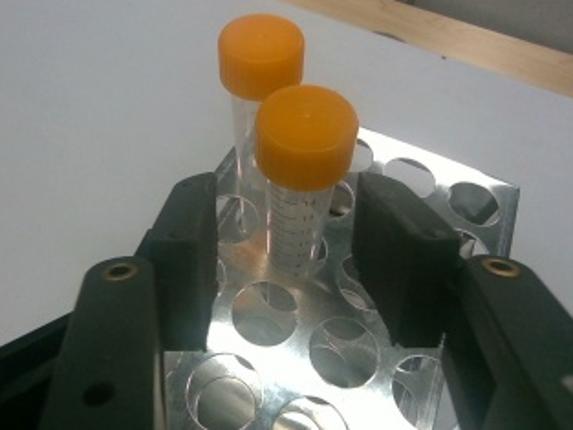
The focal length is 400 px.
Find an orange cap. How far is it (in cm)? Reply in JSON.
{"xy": [262, 41], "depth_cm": 9.2}
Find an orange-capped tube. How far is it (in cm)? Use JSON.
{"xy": [308, 118], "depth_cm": 7.8}
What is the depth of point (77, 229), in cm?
20.5
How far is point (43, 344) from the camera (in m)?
0.069
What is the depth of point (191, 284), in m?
0.078
